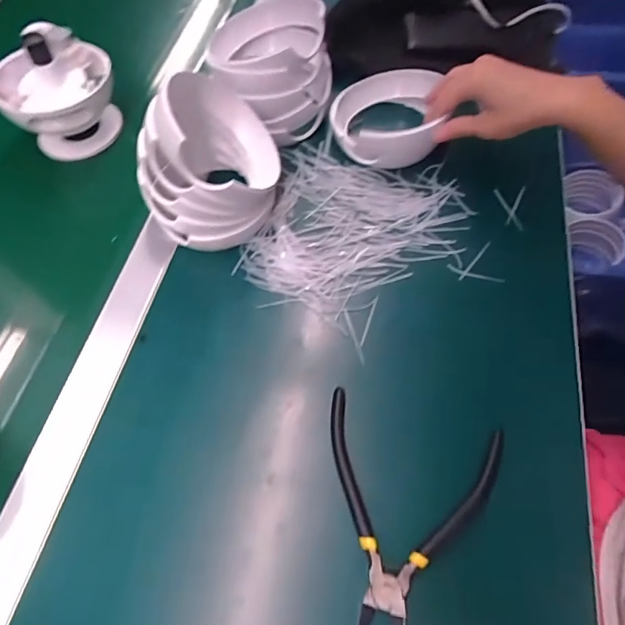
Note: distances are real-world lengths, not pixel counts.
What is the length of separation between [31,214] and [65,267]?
0.13m

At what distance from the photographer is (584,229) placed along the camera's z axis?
89.7cm

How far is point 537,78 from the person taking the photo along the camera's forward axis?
1.219 feet

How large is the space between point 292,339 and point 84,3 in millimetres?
840

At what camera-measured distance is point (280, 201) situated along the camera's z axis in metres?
0.45

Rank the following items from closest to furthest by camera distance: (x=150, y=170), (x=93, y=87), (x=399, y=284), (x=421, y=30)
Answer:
(x=150, y=170) → (x=399, y=284) → (x=93, y=87) → (x=421, y=30)

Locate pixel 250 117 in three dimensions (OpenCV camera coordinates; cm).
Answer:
(-5.7, -18.0, 41.9)

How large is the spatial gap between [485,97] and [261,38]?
0.25 meters

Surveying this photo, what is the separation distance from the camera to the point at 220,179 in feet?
1.61

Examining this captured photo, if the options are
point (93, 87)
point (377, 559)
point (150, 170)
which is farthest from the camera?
point (93, 87)

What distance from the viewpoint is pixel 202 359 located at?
413 mm

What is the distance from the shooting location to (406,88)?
491 millimetres

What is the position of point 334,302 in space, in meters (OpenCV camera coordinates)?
(0.018, -0.009, 0.400)

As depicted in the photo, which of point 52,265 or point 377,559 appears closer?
point 377,559

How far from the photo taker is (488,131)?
1.314 ft

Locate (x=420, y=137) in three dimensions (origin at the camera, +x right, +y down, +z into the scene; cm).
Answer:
(9.9, -16.1, 42.5)

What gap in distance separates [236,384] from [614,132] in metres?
0.37

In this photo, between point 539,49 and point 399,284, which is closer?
point 399,284

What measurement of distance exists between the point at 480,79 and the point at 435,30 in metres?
0.21

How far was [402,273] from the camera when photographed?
0.41 meters

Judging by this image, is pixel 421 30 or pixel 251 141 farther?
pixel 421 30

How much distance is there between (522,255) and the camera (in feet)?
1.38

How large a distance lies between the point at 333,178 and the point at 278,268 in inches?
4.77
